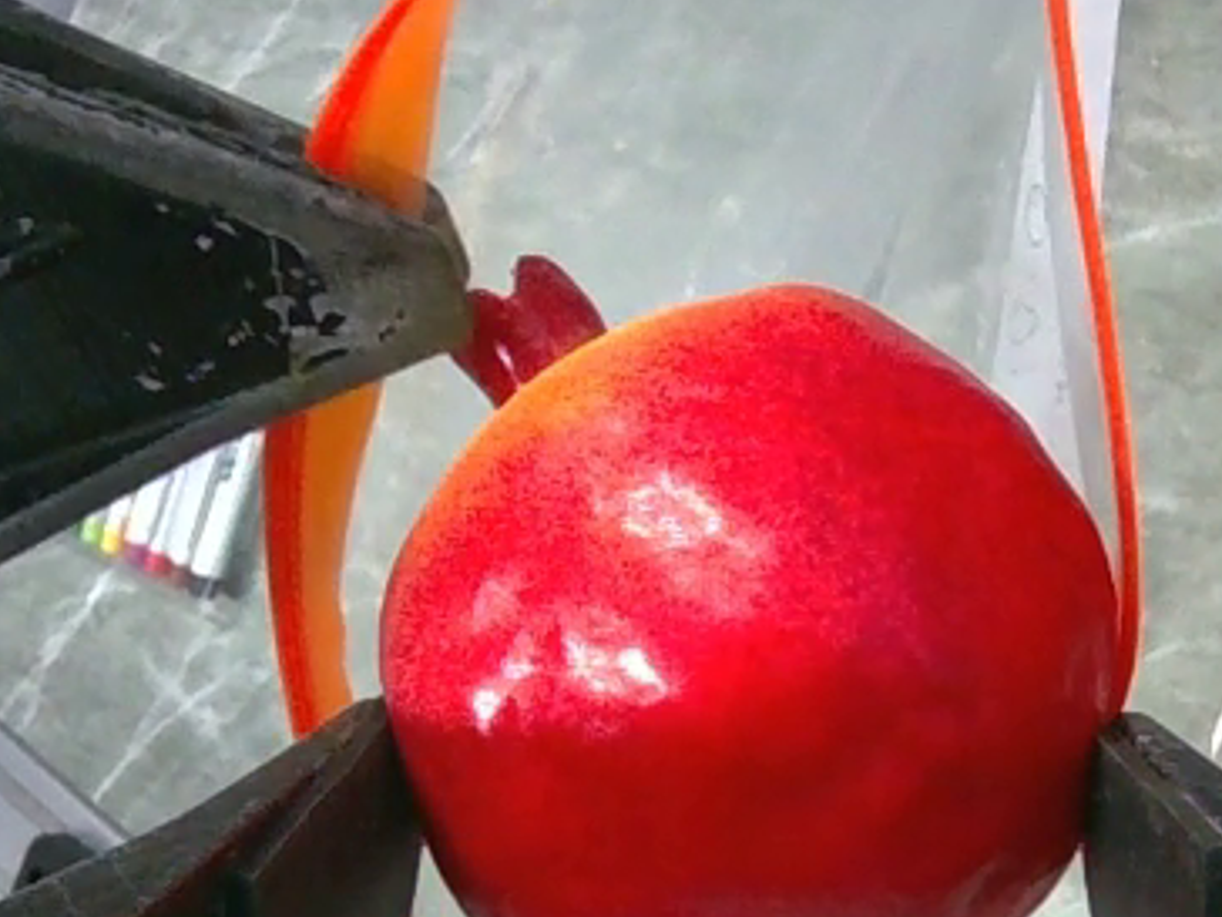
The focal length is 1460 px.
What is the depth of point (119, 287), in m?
0.132
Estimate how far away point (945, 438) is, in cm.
12.9
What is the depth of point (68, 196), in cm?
12.6
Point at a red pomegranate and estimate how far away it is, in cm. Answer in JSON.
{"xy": [753, 586], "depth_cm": 12.0}
